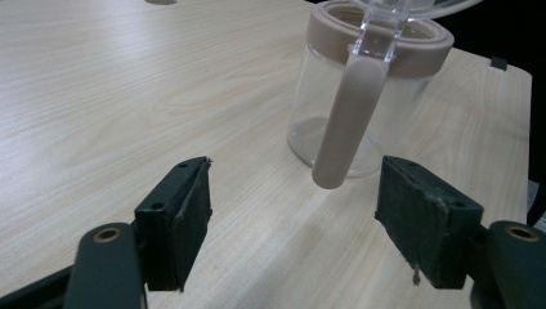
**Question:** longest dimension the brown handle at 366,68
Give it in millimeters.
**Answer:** It measures roughly 68 mm.

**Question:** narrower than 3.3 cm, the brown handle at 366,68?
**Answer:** yep

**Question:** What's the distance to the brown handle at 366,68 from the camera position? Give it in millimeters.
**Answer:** Around 114 mm.

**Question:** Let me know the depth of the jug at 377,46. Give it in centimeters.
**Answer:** 11.6 cm, roughly.

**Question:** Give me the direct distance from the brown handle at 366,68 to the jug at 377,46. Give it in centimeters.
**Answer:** Just about 1.2 cm.

